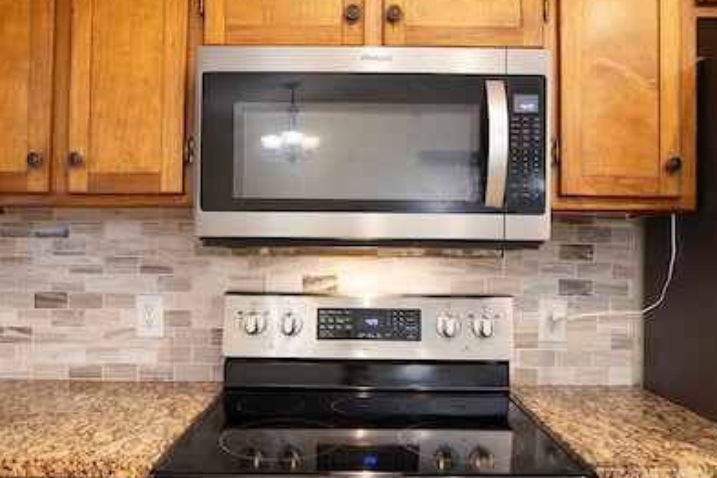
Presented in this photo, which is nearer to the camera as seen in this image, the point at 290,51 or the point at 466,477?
the point at 466,477

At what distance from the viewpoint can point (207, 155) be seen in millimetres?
1363

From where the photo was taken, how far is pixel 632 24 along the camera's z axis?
1448 millimetres

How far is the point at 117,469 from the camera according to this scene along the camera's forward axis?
1.04 meters

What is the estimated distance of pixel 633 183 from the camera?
1426mm

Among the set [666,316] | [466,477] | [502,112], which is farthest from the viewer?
[666,316]

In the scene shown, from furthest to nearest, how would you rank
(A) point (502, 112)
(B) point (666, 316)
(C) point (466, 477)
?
(B) point (666, 316), (A) point (502, 112), (C) point (466, 477)

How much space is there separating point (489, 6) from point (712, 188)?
0.66m

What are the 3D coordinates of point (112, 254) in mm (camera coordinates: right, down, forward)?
(-705, 46, 1719)

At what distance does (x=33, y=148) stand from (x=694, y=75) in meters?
1.55

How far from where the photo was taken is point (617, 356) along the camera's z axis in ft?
5.70

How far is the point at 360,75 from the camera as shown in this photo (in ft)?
4.52

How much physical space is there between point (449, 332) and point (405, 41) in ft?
2.37

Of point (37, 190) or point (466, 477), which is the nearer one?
point (466, 477)

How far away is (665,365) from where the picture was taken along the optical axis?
161 cm

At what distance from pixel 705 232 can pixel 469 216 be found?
0.58 metres

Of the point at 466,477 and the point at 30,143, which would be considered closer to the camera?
the point at 466,477

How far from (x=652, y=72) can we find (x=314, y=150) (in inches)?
31.7

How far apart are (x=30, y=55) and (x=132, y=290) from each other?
0.66 meters

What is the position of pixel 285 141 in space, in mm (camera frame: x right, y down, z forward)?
(-164, -216, 1367)

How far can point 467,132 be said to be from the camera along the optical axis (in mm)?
1375

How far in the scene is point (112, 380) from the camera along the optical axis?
1697mm

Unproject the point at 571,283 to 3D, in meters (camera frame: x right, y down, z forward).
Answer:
(0.61, 0.13, 1.75)
